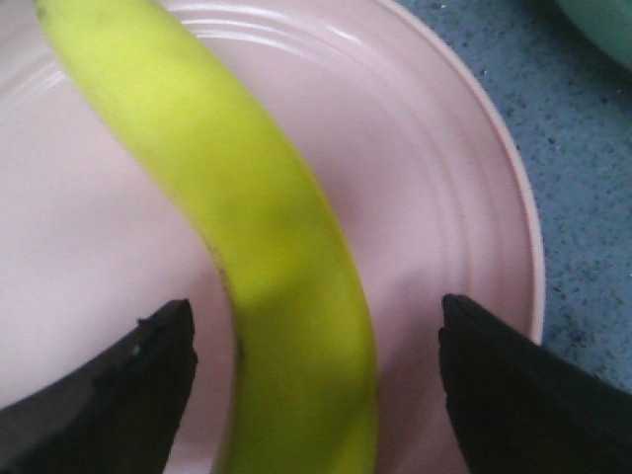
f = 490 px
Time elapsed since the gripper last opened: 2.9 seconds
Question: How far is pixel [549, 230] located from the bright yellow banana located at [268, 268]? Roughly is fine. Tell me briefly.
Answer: 10 centimetres or so.

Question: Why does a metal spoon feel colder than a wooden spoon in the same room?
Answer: Metal conducts heat away from the hand more quickly than wood does.

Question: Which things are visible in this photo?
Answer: The photo shows a yellow banana-shaped object, a round dish, two dark gripper fingers, a speckled surface and part of a green object in the corner.

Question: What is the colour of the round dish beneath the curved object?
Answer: Pale pink.

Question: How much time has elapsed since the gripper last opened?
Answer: 2.9 seconds.

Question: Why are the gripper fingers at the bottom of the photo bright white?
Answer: The gripper fingers are not white; they are dark, nearly black.

